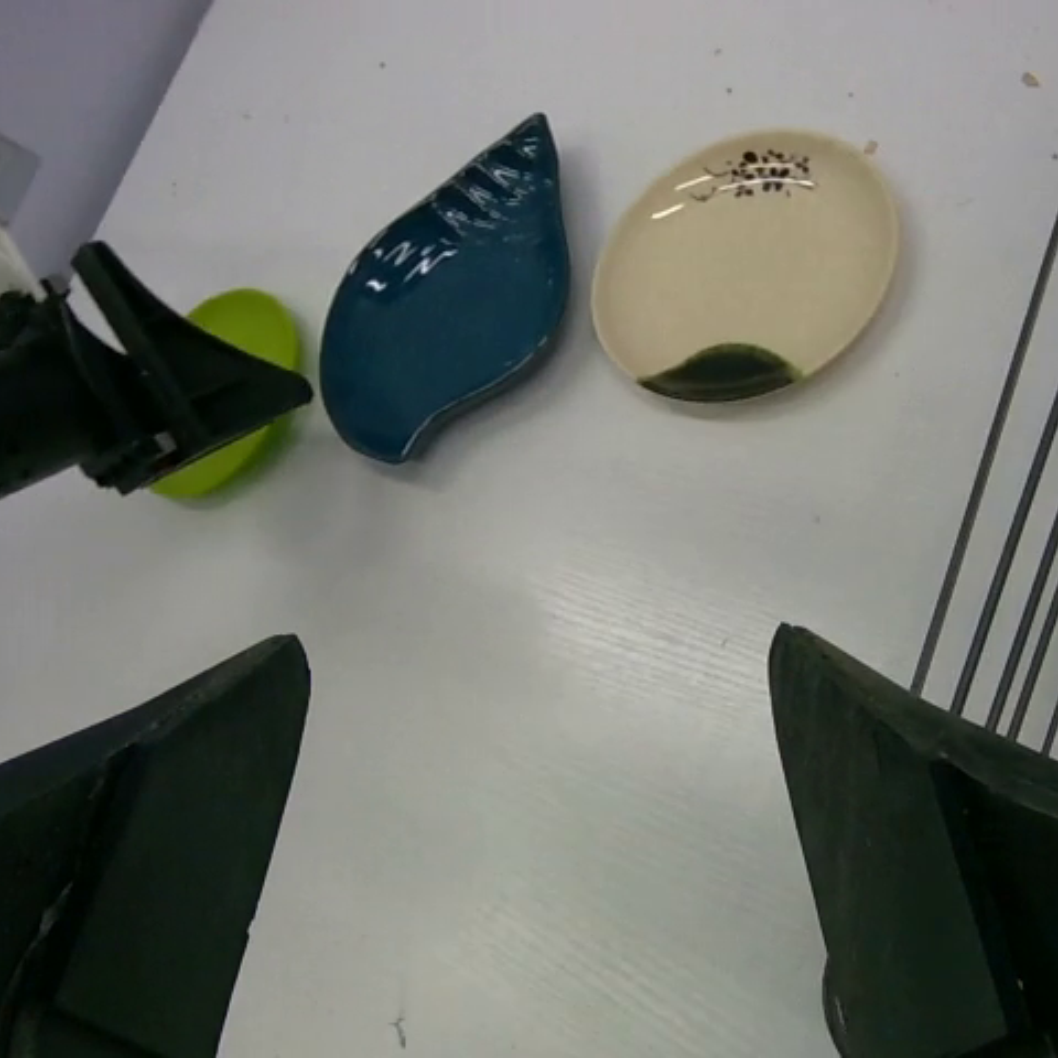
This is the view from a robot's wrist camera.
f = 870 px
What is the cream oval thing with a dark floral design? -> A plate
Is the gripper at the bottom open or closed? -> Open
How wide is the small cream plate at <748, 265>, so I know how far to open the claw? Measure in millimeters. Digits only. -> 152
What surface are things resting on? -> They are on a white tabletop with a faint wood-grain texture.
